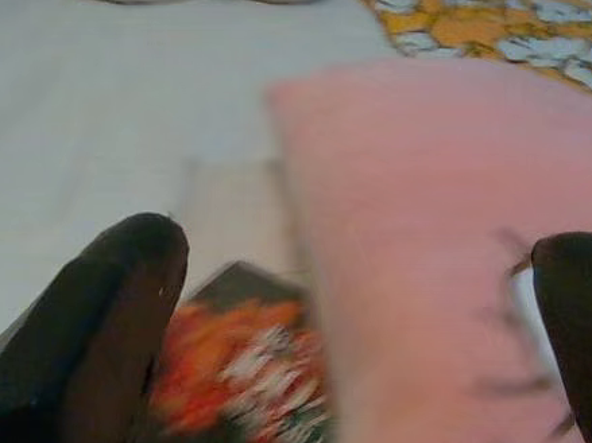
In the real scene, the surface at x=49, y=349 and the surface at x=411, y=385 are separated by 14.4 cm, point to point.
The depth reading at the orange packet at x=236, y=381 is 29.5 cm.
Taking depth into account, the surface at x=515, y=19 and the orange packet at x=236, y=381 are 83.7 cm apart.
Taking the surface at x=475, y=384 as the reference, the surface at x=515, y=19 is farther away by 72.1 cm.
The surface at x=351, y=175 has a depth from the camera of 28.9 cm.
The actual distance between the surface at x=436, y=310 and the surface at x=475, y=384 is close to 3.1 cm.
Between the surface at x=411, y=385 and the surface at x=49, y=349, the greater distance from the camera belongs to the surface at x=411, y=385.
